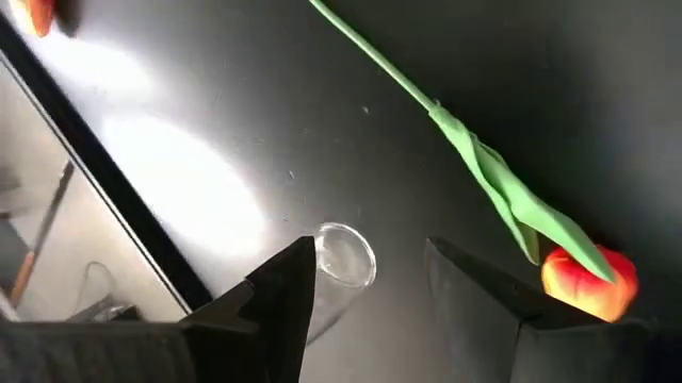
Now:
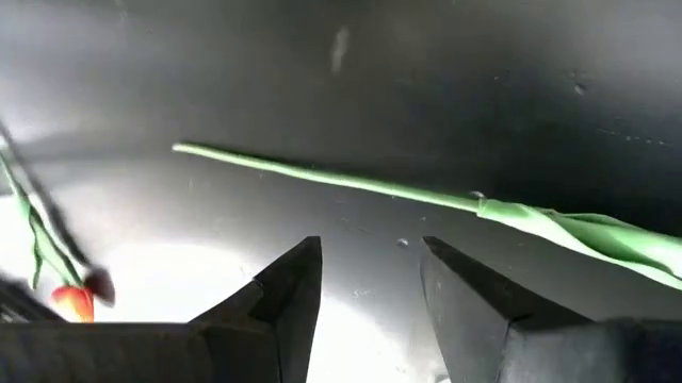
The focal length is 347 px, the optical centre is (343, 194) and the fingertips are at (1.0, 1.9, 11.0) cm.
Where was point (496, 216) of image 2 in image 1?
[439, 120]
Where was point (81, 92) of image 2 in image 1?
out of view
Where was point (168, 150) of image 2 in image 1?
out of view
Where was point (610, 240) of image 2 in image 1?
[493, 172]
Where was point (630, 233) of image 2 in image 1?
[505, 171]
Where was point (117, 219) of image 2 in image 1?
out of view
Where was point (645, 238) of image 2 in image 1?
[511, 179]
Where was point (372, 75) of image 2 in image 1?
out of view
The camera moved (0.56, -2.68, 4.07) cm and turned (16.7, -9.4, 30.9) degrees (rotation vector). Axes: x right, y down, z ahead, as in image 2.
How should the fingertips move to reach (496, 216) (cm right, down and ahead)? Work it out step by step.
In image 1: (439, 120)
Lens distortion: small
Without the rotation = (439, 120) rotated by (-16.7, 9.4, -30.9) degrees = (469, 162)
Parallax in y = 162 − 216 = -54 px
Pixels from centre = 162 − 194 = -32 px
Depth = (focal length × move down − pixels from centre × move ahead) / parallax = (347 × (-2.68) − (-32) × 4.07) / (-54) = (-929.96 − (-130.24)) / (-54) = -799.72 / (-54) = 14.8 cm
Right of the camera = (x − centre x) × depth / focal length = (496 − 343) × 14.8 / 347 = 6.5 cm
Down from the camera = (y − centre y) × depth / focal length = (216 − 194) × 14.8 / 347 = 0.9 cm
From the fingertips = (right, down, depth) − fingertips = (6.5, 0.9, 14.8) − (1.0, 1.9, 11.0) = (5.5, -1.0, 3.8) cm
Would the fingertips close on that exact spot? no
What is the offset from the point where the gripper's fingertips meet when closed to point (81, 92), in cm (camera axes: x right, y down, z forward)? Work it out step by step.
In image 1: out of view, so can't triangulate
Depth by eye ≈ 23.9 cm
Right of the camera ≈ -18.3 cm
Down from the camera ≈ -7.2 cm
From the fingertips = (right, down, depth) − fingertips = (-18.3, -7.2, 23.9) − (1.0, 1.9, 11.0) = (-19.3, -9.1, 12.9) cm
Would the fingertips close on that exact spot? no
